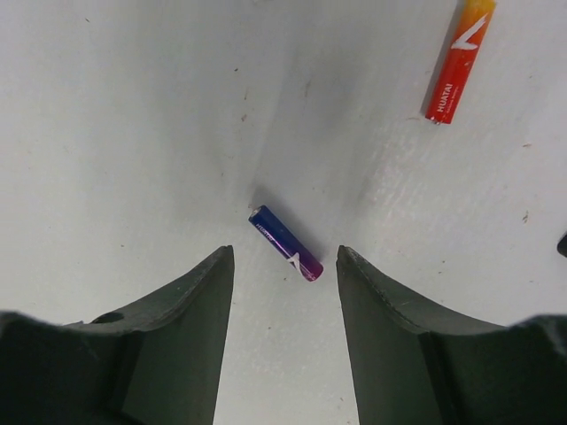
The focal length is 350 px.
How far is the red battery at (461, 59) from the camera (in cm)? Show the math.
Actual size ≈ 1.0 cm
Edges: (447, 54), (473, 64)
Size in pixels = √((473 − 447)² + (64 − 54)²) = 28 px
Distance = focal length × actual size ÷ size in pixels = 350 × 1.0 ÷ 28 = 12.5 cm
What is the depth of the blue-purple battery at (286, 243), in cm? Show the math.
Actual size ≈ 4.4 cm
Edges: (254, 210), (319, 276)
Size in pixels = √((319 − 254)² + (276 − 210)²) = 93 px
Distance = focal length × actual size ÷ size in pixels = 350 × 4.4 ÷ 93 = 16.6 cm
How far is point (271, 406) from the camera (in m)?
0.212
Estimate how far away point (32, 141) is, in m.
0.157
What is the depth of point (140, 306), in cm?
8.4
